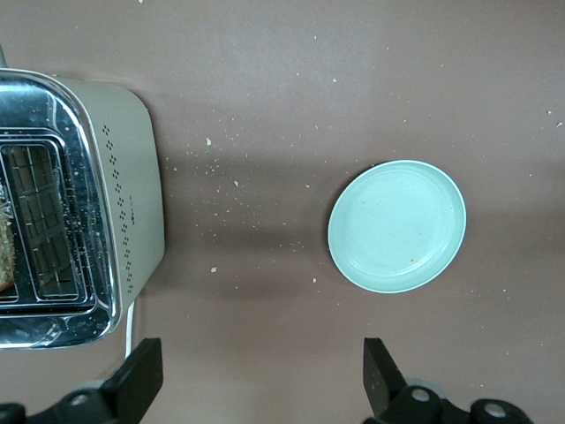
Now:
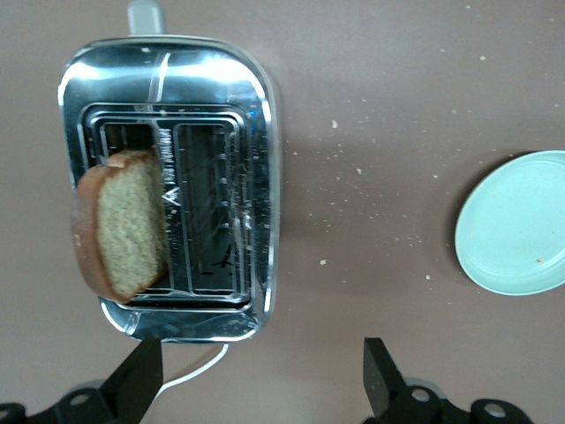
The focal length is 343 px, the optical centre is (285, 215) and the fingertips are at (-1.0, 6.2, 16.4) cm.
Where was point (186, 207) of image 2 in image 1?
[26, 219]
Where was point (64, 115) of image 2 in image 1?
out of view
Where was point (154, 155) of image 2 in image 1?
out of view
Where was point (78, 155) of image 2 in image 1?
out of view
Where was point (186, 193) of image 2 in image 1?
[25, 207]
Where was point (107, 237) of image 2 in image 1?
out of view
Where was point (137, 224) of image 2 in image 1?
out of view
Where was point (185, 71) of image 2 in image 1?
out of view
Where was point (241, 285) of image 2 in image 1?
[83, 289]
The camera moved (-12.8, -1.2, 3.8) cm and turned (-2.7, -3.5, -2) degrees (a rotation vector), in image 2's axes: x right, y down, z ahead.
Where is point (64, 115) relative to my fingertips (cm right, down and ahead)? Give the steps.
Match in image 1: out of view, so can't triangulate
Depth ≈ 23.5 cm
Right of the camera ≈ -15.3 cm
Down from the camera ≈ -7.0 cm
Offset = (right, down, depth) - fingertips = (-15.3, -7.0, 23.5) - (-1.0, 6.2, 16.4) = (-14.3, -13.2, 7.1) cm
Between the fingers? no
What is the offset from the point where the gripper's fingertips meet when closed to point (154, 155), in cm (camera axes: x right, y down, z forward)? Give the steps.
Match in image 1: out of view, so can't triangulate
Depth ≈ 26.7 cm
Right of the camera ≈ -10.3 cm
Down from the camera ≈ -4.8 cm
Offset = (right, down, depth) - fingertips = (-10.3, -4.8, 26.7) - (-1.0, 6.2, 16.4) = (-9.3, -11.0, 10.3) cm
Between the fingers? no
